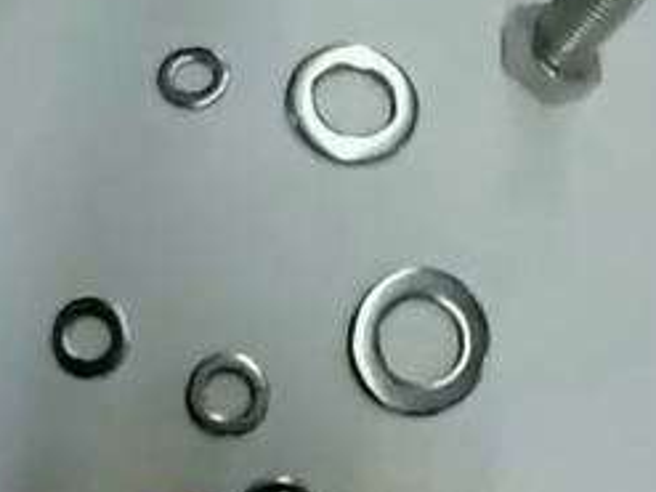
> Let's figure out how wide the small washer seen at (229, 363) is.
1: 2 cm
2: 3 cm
1
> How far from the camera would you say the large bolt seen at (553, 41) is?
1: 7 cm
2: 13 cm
2
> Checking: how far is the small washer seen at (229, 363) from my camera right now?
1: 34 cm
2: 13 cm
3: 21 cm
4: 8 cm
2
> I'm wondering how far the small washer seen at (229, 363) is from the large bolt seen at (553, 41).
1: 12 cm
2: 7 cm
1
